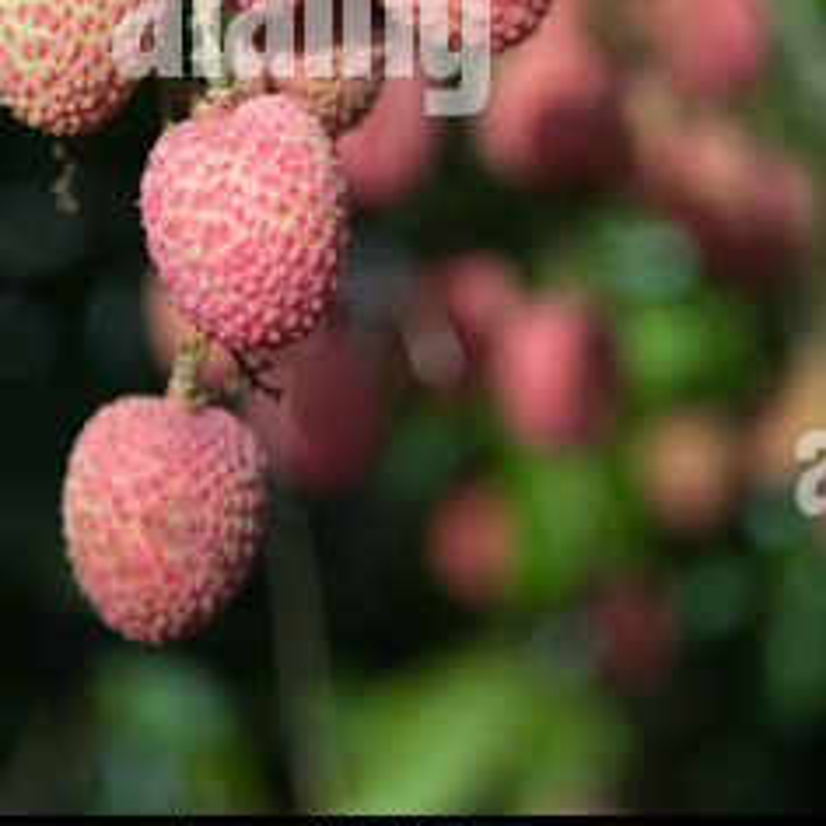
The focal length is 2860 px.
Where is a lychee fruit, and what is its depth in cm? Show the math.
Location: (162, 512)
Opposite edges: (148, 642), (173, 397)
Size in the image = sqrt((173 - 148)^2 + (642 - 397)^2) = 246 px
Physical size: about 3.5 cm
Distance from the camera = focal length * physical size / size in the image = 2860 * 3.5 / 246 = 40.7 cm
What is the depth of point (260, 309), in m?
0.369
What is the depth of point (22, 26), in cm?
37.5
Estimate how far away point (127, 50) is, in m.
0.379
